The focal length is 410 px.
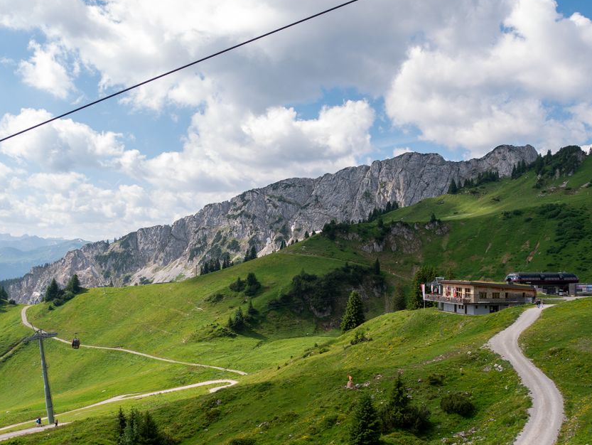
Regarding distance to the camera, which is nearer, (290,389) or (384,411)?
(384,411)

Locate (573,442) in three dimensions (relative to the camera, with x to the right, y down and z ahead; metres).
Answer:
(17.69, 14.07, 25.00)

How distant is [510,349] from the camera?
146ft

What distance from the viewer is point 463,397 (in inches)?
1357

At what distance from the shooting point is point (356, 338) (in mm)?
74044

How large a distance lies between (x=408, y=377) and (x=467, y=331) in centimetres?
2181

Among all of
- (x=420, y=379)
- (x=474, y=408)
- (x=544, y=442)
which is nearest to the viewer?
(x=544, y=442)

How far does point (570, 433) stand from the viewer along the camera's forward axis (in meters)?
26.3

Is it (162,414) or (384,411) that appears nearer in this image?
(384,411)

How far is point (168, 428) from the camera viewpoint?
45.0 meters

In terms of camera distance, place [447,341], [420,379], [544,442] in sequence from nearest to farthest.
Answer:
1. [544,442]
2. [420,379]
3. [447,341]

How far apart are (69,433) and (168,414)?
10.9 metres

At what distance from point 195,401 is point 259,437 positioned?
1742 centimetres

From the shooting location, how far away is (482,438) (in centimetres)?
2910

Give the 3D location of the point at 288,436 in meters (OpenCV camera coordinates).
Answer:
(-0.69, 19.21, 35.49)

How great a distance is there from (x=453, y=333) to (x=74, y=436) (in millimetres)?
51552

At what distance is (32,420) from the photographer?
6774cm

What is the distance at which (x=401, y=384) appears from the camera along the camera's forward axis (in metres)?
34.8

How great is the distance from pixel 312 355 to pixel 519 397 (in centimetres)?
4741

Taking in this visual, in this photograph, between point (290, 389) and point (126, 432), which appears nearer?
point (126, 432)

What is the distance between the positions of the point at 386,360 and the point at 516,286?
36.0 meters

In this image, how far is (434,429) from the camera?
105ft

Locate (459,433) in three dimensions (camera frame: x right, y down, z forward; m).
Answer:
(12.72, 16.54, 30.70)
